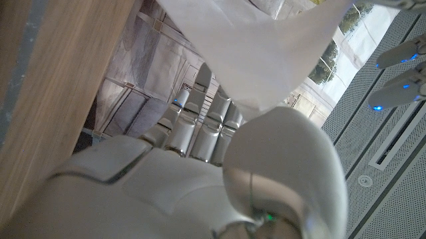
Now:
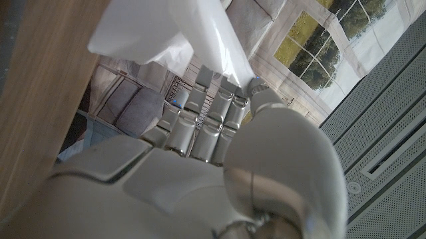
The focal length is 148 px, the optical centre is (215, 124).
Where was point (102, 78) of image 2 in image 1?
[108, 92]
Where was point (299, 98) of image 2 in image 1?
[305, 94]
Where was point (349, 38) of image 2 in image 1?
[344, 32]
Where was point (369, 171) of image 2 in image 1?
[377, 162]
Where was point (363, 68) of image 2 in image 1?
[359, 59]
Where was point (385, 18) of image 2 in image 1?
[373, 11]
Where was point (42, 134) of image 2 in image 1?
[49, 154]
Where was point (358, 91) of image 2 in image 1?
[350, 86]
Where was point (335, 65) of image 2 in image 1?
[334, 59]
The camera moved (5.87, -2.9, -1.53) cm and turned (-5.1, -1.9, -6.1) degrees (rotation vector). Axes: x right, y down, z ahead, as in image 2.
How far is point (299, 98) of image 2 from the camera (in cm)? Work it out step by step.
In image 1: (305, 94)
Lens distortion: small
With the camera's turn undone = (305, 94) rotated by (5.1, 1.9, 6.1) degrees = (317, 90)
Parallax in x = 317 - 299 = 18 px
Pixels from centre = 317 - 215 = 102 px
Depth = (focal length * move right - pixels from centre * move ahead) / parallax = (148 * 5.87 - 102 * (-1.53)) / 18 = (868.76 - (-156.06)) / 18 = 1024.82 / 18 = 56.9 cm
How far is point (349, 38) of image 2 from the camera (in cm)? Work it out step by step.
In image 1: (344, 32)
Lens distortion: small, but non-square pixels can throw off triangulation
Depth by eye ≈ 52.8 cm
